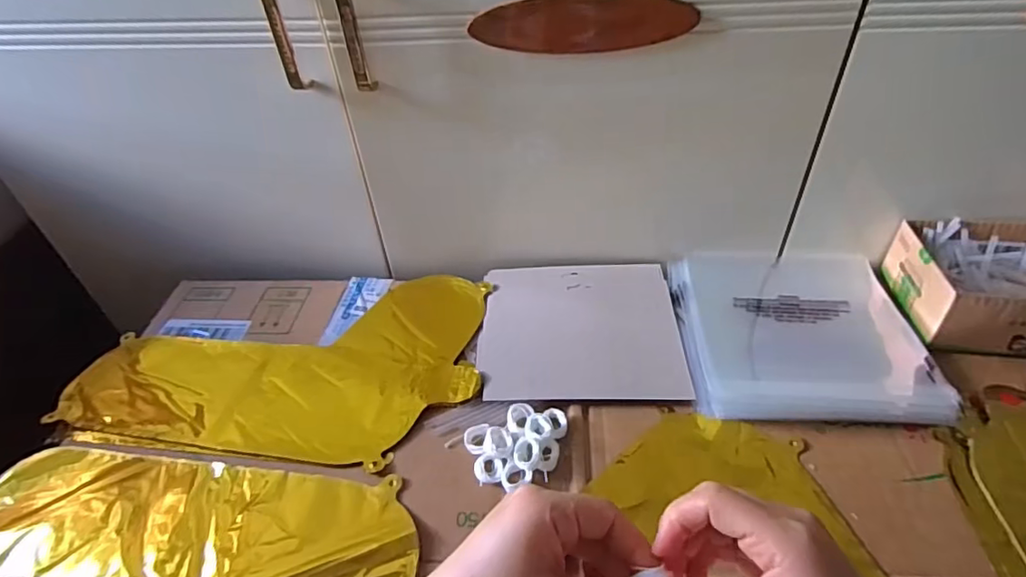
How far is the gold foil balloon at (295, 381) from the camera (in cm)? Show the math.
Edge pixels: (44, 418), (476, 331)
Physical size ≈ 44.7 cm
Size in pixels = sqrt((476 - 44)^2 + (418 - 331)^2) = 441 px
Focal length ≈ 570 px
Depth = focal length * physical size / size in pixels = 570 * 44.7 / 441 = 57.8 cm
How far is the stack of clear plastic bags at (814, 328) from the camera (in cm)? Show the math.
Edge pixels: (694, 389), (961, 397)
Physical size ≈ 26.9 cm
Size in pixels = sqrt((961 - 694)^2 + (397 - 389)^2) = 267 px
Depth = focal length * physical size / size in pixels = 570 * 26.9 / 267 = 57.4 cm
